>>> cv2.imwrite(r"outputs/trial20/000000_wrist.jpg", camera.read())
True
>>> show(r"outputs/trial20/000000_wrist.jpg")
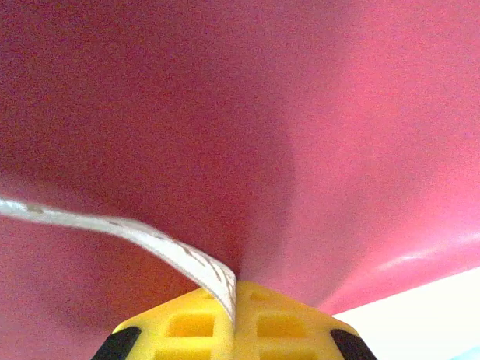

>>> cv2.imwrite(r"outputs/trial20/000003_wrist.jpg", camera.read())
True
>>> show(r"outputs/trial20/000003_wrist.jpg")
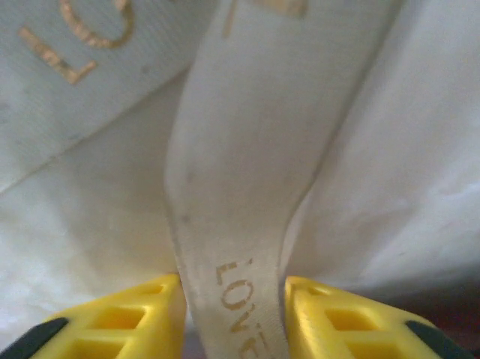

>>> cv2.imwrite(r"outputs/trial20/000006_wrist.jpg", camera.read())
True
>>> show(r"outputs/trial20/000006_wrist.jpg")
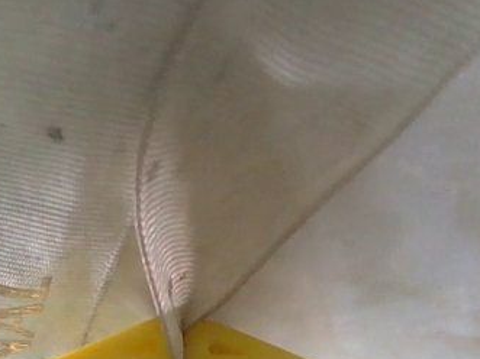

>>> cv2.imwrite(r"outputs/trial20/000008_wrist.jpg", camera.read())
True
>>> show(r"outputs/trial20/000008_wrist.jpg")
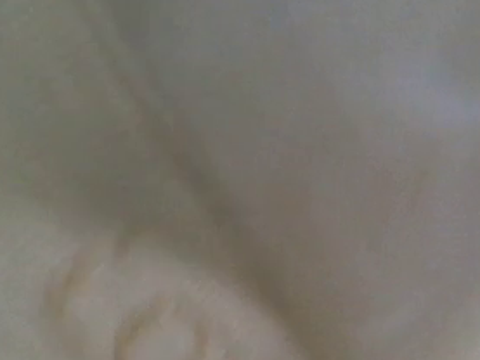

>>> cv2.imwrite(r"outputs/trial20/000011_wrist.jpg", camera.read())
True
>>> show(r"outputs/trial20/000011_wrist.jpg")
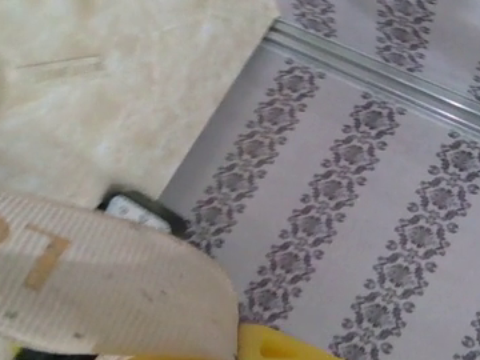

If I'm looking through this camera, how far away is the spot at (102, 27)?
Approx. 0.495 metres
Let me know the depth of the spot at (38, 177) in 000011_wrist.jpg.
Approx. 0.525 metres
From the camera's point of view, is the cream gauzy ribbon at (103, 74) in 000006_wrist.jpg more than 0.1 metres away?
No
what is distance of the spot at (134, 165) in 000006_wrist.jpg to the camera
Approx. 0.067 metres
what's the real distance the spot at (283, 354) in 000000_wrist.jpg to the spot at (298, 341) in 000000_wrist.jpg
Approx. 0.004 metres
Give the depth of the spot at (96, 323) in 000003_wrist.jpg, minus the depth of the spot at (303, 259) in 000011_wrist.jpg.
-0.672 metres
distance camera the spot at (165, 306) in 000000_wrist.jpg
Approx. 0.072 metres
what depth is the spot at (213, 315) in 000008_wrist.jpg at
Approx. 0.062 metres
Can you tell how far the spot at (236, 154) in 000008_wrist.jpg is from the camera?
Approx. 0.053 metres
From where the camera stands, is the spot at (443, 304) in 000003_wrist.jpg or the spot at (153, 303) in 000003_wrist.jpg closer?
The spot at (153, 303) in 000003_wrist.jpg
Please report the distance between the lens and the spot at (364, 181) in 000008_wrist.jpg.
Approx. 0.060 metres
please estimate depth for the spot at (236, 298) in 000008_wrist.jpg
Approx. 0.063 metres
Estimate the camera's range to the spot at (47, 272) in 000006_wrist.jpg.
Approx. 0.080 metres
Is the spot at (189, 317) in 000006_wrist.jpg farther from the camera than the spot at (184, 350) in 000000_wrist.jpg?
Yes
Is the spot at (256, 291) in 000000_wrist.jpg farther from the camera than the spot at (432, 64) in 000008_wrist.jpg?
Yes
